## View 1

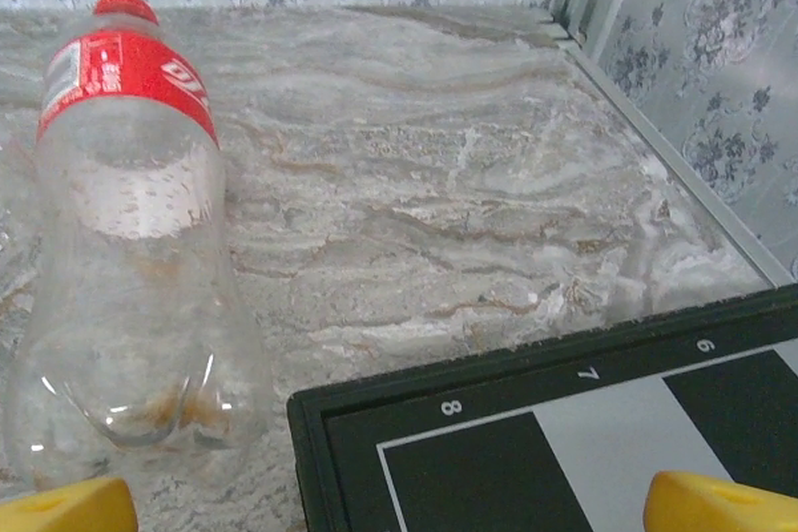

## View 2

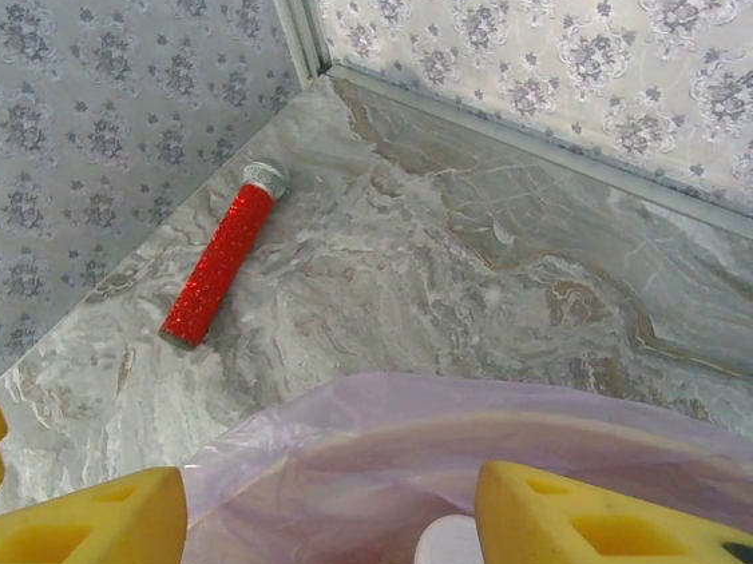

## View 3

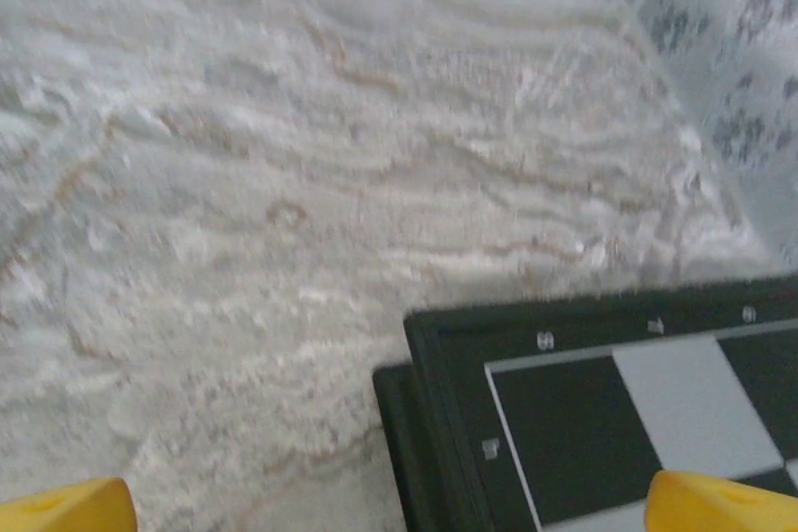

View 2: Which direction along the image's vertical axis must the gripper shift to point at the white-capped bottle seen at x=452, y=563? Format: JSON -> {"answer": "down"}
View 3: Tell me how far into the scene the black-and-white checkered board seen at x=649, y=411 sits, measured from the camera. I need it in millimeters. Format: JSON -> {"answer_mm": 141}
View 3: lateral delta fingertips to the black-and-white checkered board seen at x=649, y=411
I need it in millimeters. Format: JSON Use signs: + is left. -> {"left_mm": -71}
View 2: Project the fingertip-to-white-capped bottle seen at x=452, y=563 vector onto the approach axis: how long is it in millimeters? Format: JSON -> {"answer_mm": 51}
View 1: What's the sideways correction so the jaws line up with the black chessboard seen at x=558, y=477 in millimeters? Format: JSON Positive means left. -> {"left_mm": -39}
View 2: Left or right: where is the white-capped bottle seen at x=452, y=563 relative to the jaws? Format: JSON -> {"answer": "right"}
